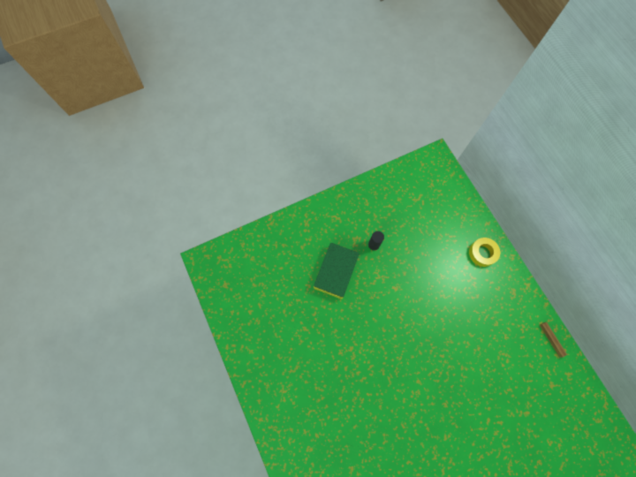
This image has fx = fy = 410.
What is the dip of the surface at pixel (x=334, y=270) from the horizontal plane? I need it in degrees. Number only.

0

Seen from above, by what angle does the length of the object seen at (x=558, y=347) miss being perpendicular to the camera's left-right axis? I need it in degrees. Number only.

28

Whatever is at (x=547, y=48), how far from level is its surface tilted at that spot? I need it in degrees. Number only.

90

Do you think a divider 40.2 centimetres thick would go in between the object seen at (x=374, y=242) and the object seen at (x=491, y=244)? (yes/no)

no

